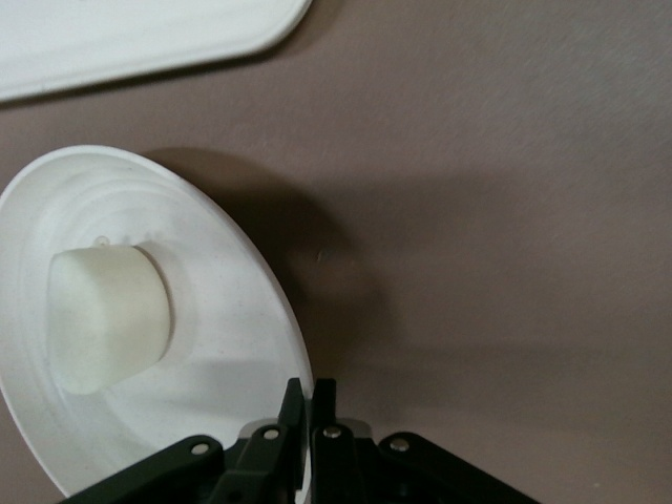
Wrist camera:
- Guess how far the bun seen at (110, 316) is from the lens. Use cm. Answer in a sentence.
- That's 15.7 centimetres.
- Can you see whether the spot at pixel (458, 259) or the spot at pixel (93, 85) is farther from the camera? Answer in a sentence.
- That's the spot at pixel (93, 85).
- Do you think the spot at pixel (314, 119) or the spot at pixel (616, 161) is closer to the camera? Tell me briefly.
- The spot at pixel (616, 161), I think.
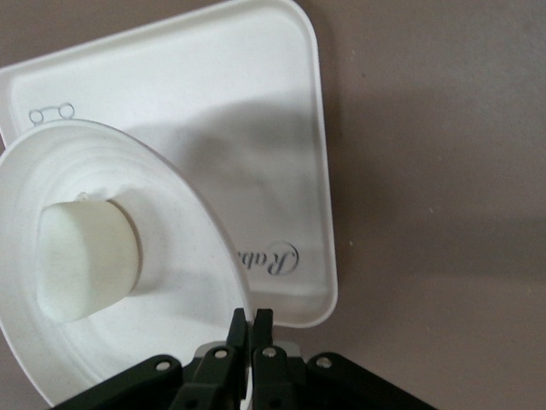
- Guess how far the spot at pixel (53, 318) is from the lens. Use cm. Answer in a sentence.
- That's 18.0 centimetres.
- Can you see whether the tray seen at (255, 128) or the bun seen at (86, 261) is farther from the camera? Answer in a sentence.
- That's the tray.
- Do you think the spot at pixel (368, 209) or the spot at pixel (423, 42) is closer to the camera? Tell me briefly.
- The spot at pixel (423, 42), I think.
